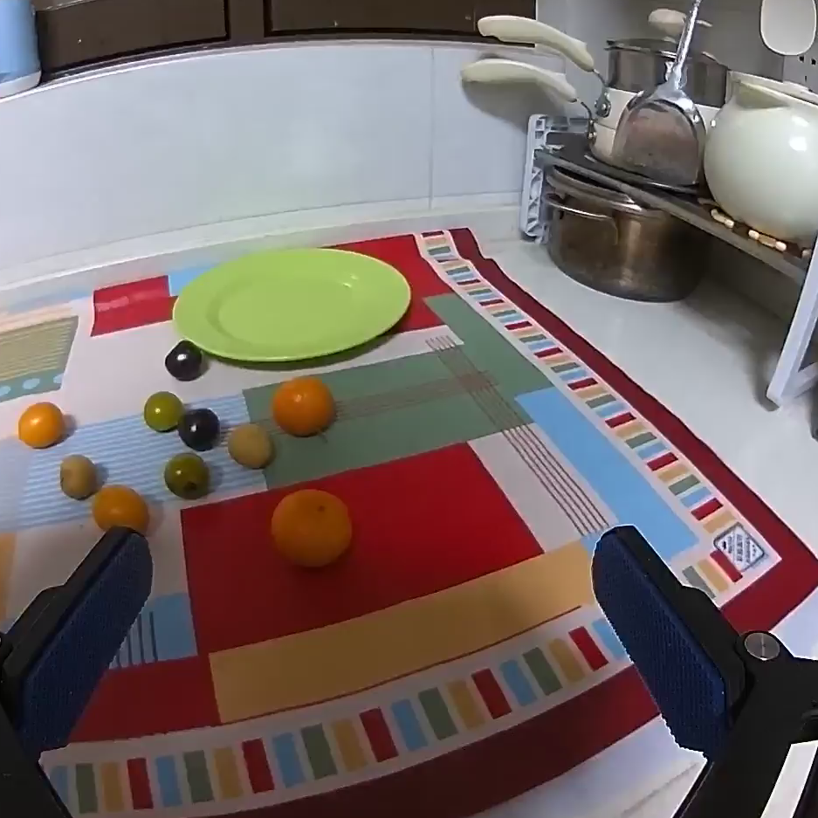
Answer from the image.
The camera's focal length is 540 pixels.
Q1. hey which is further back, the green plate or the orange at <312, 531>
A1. The green plate.

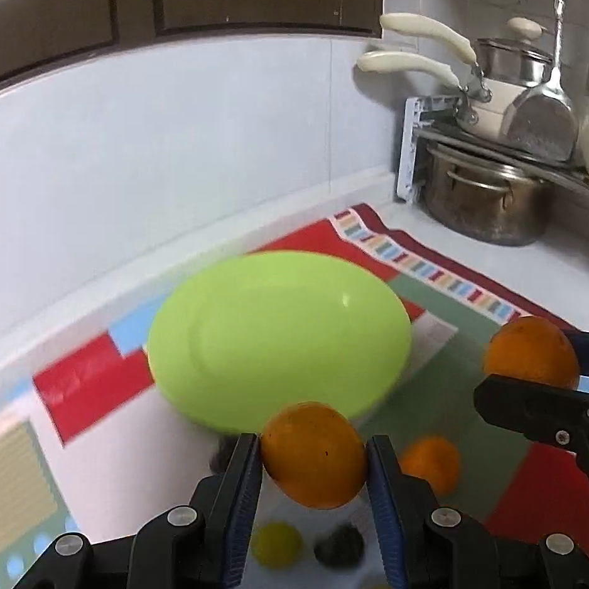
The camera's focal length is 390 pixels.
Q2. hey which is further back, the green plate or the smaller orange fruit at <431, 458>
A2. The green plate.

